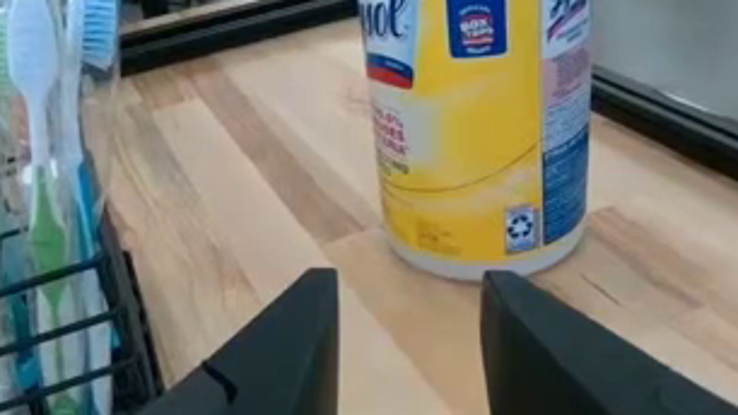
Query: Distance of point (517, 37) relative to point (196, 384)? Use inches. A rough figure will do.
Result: about 11 in
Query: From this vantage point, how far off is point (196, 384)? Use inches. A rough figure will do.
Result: about 3 in
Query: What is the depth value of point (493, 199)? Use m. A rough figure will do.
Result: about 0.37 m
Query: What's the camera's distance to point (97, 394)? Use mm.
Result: about 294 mm
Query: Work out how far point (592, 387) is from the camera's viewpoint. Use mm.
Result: about 72 mm
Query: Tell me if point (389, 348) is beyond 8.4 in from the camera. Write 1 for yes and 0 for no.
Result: 1
